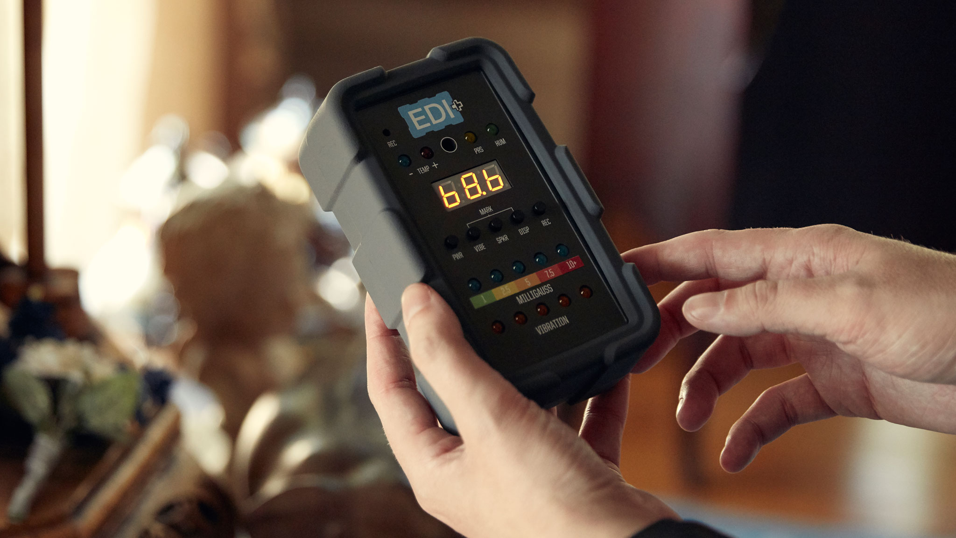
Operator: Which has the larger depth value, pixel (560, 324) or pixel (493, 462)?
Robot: Pixel (560, 324).
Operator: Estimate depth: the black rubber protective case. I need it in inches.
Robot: About 14.5 in.
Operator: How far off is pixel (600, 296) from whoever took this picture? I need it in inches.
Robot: About 15.6 in.
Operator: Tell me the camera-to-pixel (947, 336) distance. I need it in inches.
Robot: About 14.0 in.
